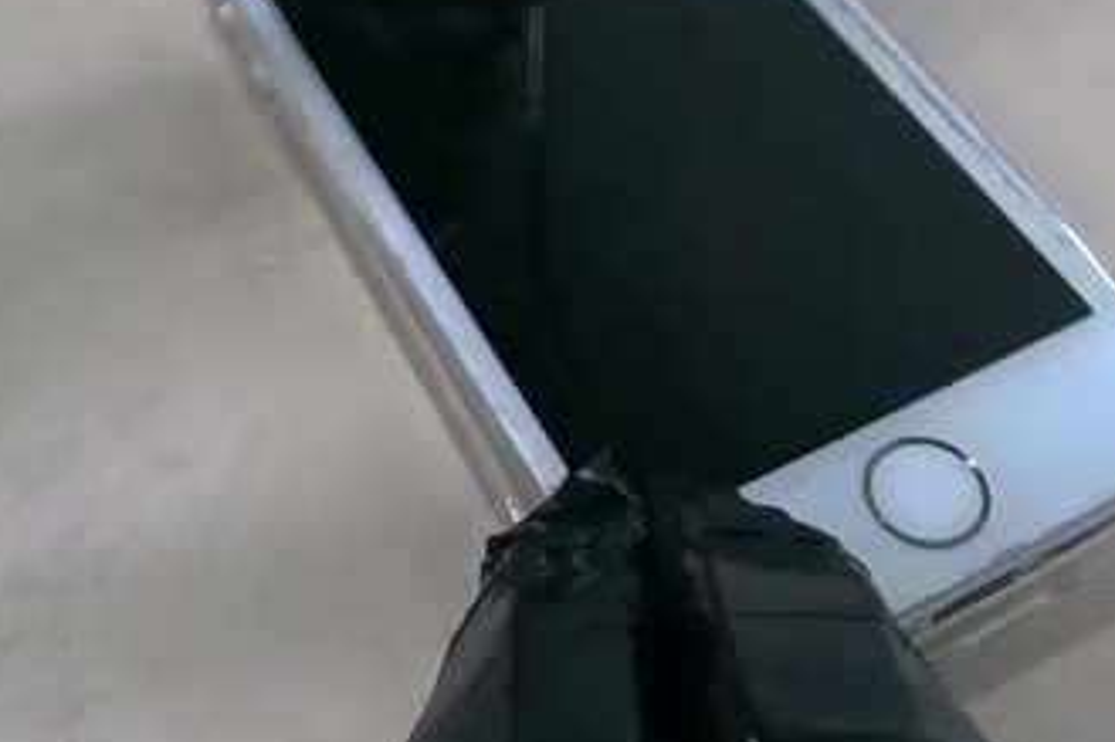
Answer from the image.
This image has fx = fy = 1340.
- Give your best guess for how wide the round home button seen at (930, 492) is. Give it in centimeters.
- 1.0 centimeters.
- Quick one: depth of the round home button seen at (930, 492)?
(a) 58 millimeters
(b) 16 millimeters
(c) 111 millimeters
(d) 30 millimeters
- c
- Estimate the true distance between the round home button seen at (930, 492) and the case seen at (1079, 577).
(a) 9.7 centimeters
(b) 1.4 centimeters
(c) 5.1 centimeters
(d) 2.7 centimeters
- b
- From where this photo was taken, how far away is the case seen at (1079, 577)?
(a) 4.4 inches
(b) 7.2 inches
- a
